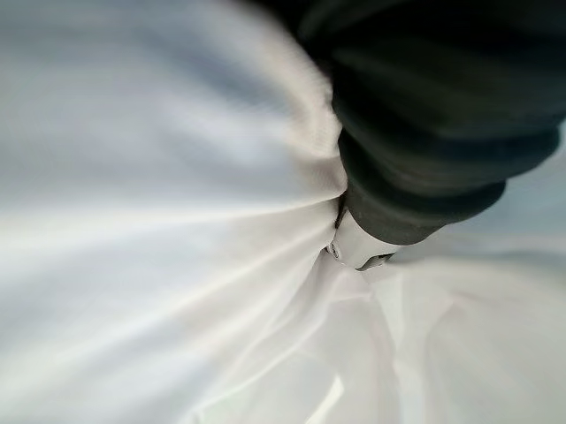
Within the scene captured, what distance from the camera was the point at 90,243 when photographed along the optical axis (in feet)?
0.236

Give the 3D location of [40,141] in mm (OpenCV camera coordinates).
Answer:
(-53, -19, 59)

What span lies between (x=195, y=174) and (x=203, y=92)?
2.0 centimetres

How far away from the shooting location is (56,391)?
0.273 feet

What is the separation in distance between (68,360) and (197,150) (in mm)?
73

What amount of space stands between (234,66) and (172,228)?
0.045 meters

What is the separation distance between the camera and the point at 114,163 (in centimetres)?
6.6

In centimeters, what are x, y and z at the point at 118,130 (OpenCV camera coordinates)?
(-4.0, -2.3, 6.5)

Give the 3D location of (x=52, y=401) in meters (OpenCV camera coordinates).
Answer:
(-0.071, 0.052, 0.083)

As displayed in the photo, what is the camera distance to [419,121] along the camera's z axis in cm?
6.3

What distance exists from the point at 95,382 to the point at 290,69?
0.109 m

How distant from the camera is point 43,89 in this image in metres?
0.056

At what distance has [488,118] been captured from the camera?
0.190 feet

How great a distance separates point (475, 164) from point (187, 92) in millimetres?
71

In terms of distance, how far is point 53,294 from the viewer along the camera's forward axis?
7.3cm

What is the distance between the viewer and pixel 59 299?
0.075 meters

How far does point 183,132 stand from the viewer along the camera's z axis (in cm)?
6.9
